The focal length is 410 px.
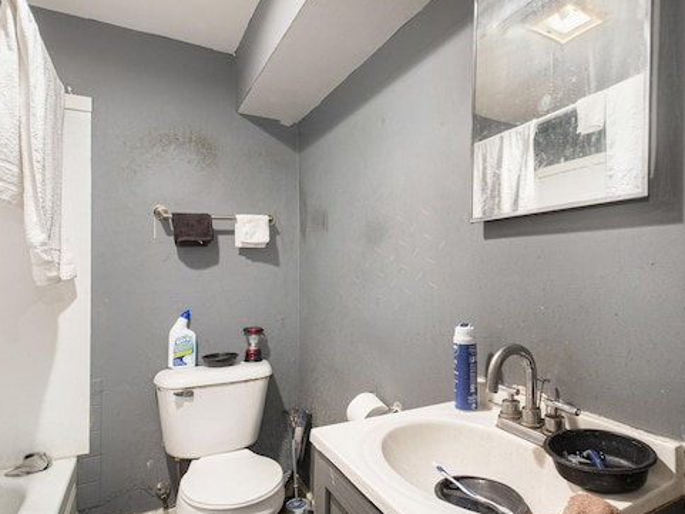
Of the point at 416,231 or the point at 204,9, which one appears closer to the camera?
the point at 416,231

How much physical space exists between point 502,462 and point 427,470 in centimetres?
16

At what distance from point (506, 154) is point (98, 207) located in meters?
1.78

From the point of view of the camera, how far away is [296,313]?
7.56ft

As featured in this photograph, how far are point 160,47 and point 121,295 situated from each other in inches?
47.6

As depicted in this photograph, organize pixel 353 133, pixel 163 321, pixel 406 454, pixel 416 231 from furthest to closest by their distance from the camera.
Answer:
pixel 163 321, pixel 353 133, pixel 416 231, pixel 406 454

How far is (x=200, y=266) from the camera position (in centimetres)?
211

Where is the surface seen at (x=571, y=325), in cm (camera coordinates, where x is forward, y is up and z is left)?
(82, -14, -48)

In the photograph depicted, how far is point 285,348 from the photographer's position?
227 centimetres

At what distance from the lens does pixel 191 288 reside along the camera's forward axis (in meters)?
2.09

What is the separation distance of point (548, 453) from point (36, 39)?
1.83m

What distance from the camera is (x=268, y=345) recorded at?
7.32 feet

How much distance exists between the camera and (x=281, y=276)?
7.46 ft

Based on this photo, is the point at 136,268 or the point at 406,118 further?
the point at 136,268

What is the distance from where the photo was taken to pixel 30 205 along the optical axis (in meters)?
1.31

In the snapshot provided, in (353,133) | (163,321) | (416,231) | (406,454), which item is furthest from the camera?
(163,321)

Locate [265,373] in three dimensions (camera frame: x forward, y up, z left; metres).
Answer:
(1.96, -0.55, 0.35)

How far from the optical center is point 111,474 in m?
1.95

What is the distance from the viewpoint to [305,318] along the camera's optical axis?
222 cm

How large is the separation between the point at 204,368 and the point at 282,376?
47cm

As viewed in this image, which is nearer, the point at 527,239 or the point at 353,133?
the point at 527,239

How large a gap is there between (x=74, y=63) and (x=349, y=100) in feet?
4.10

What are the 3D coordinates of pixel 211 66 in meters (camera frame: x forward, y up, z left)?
(2.17, 0.99, 0.67)
